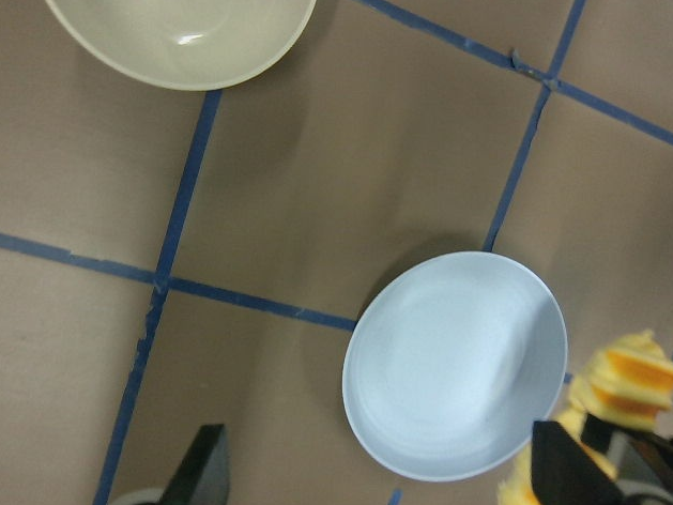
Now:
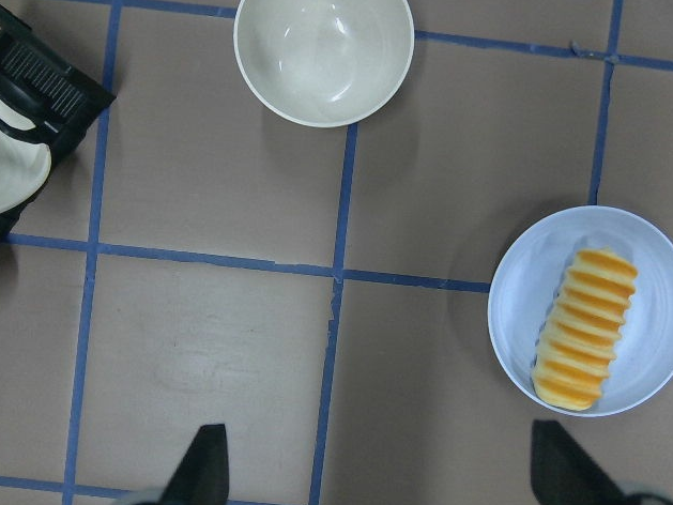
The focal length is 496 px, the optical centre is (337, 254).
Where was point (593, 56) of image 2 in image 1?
[531, 74]
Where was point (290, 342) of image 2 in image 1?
[79, 361]
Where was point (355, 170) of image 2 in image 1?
[210, 148]
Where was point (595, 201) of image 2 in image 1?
[491, 247]
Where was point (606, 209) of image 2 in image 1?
[500, 261]
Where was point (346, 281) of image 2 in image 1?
[171, 293]
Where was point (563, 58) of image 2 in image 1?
[498, 67]
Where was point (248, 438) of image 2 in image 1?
[2, 474]
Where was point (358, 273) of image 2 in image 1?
[190, 284]
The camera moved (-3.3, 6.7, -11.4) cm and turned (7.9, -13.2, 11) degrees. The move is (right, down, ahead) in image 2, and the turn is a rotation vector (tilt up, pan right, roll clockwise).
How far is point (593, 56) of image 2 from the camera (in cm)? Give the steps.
In image 1: (531, 74)
Lens distortion: small
Corrected for the turn = (531, 74) rotated by (-7.9, 13.2, -11) degrees = (628, 85)
Shift in x = 628 - 593 = 35 px
Pixels from centre = 628 - 337 = 291 px
Depth = (focal length * move right - pixels from centre * move ahead) / shift = (496 * (-3.3) - 291 * (-11.4)) / 35 = (-1636.8 - (-3317.4)) / 35 = 1680.6 / 35 = 48.0 cm
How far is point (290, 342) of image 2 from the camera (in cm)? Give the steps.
In image 1: (79, 361)
Lens distortion: small
Corrected for the turn = (79, 361) rotated by (-7.9, 13.2, -11) degrees = (232, 459)
Shift in y = 459 - 342 = 117 px
Pixels from centre = 459 - 254 = 205 px
Depth = (focal length * move down - pixels from centre * move ahead) / shift = (496 * 6.7 - 205 * (-11.4)) / 117 = (3323.2 - (-2337)) / 117 = 5660.2 / 117 = 48.4 cm
